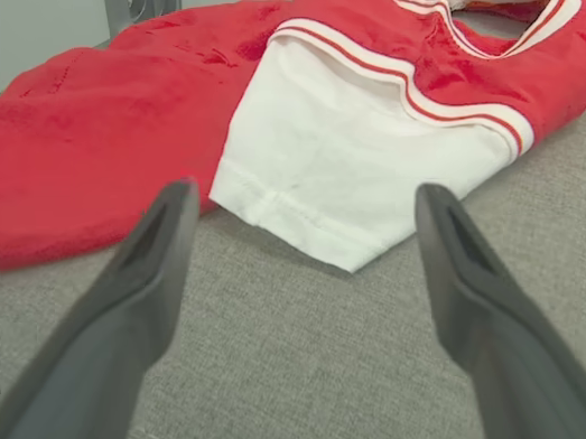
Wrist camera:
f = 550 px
Prompt: Is it the case that the spot at pixel (x=433, y=431) lies farther from the camera than the spot at pixel (x=301, y=220)? Answer in JSON.
Response: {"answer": false}

Prompt: Camera-wise, the spot at pixel (x=319, y=298) or the spot at pixel (x=582, y=217), which is closer? Answer in JSON.
Response: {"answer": "spot at pixel (x=319, y=298)"}

Prompt: How far does the spot at pixel (x=0, y=57) lie from the point of view of this shot in inches? Answer in JSON.
Response: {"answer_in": 27.5}

Prompt: I need the actual distance from the spot at pixel (x=582, y=217) to the spot at pixel (x=403, y=329), not the on-screen one. Measure in inches. Answer in JSON.
Response: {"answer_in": 4.5}

Prompt: Need to know the nearer one: the spot at pixel (x=9, y=28) or the spot at pixel (x=403, y=329). Answer in JSON.
Response: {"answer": "spot at pixel (x=403, y=329)"}

